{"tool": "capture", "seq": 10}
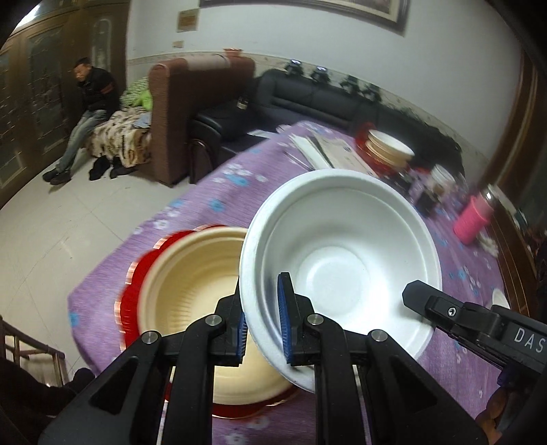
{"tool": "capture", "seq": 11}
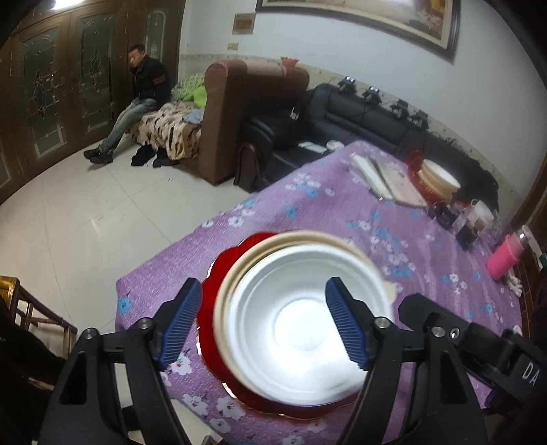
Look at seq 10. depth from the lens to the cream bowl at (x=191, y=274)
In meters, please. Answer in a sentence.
The camera sees the cream bowl at (x=191, y=274) at a depth of 0.178 meters.
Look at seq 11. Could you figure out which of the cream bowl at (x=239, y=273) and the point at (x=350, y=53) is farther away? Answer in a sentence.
Between the cream bowl at (x=239, y=273) and the point at (x=350, y=53), the object deeper in the scene is the point at (x=350, y=53).
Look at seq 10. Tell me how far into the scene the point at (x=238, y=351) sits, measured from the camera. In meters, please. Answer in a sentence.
Looking through the camera, the point at (x=238, y=351) is about 0.066 meters away.
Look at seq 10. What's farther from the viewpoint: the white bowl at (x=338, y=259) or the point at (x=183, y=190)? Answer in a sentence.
Between the point at (x=183, y=190) and the white bowl at (x=338, y=259), the one that lies farther from the camera is the point at (x=183, y=190).
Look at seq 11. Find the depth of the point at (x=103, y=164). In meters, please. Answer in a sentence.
Looking through the camera, the point at (x=103, y=164) is about 1.585 meters away.
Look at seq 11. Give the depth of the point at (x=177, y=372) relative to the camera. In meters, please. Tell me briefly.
The camera depth at the point at (x=177, y=372) is 0.150 meters.
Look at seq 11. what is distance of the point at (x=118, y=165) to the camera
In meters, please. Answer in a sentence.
Looking through the camera, the point at (x=118, y=165) is about 1.598 meters away.
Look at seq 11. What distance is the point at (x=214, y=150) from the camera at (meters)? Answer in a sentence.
The picture puts the point at (x=214, y=150) at a depth of 1.337 meters.
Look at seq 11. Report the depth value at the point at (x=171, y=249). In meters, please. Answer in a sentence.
Relative to the camera, the point at (x=171, y=249) sits at a depth of 0.247 meters.
